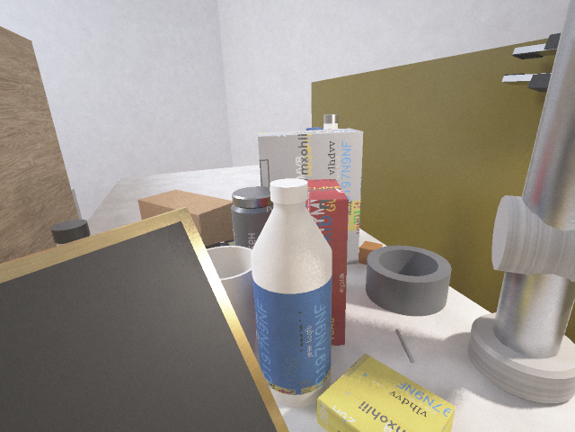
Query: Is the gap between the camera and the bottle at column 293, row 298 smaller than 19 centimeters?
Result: No.
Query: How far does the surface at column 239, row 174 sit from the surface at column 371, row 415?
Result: Roughly 110.3 centimeters.
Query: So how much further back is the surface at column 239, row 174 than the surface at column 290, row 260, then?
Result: Roughly 102.8 centimeters.
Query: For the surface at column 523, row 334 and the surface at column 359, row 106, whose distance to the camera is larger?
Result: The surface at column 359, row 106.
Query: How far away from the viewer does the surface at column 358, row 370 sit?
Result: Roughly 28.8 centimeters.
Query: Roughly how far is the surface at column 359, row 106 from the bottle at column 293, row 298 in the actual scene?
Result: Roughly 97.1 centimeters.
